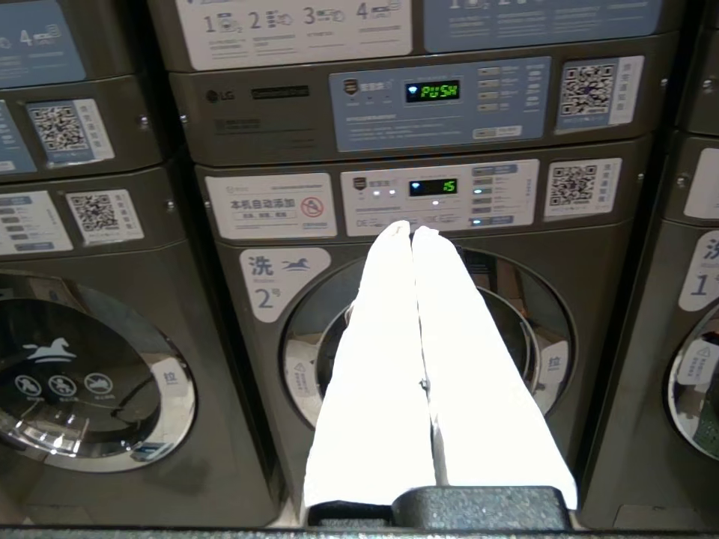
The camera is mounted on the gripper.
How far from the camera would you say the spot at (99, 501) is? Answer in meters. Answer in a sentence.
Seen from the camera, the spot at (99, 501) lies at a depth of 1.197 meters.
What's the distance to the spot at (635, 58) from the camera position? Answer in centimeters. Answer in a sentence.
Along the camera's viewing axis, the spot at (635, 58) is 61.0 centimeters out.
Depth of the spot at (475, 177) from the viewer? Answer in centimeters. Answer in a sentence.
The camera sees the spot at (475, 177) at a depth of 69.5 centimeters.
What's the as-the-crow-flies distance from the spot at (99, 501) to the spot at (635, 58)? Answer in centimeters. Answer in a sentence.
Measured in 3D, the distance from the spot at (99, 501) to the spot at (635, 58) is 141.4 centimeters.
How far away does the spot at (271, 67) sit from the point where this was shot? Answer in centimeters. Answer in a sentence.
Measured from the camera, the spot at (271, 67) is 62.8 centimeters away.
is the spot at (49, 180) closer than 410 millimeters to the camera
No
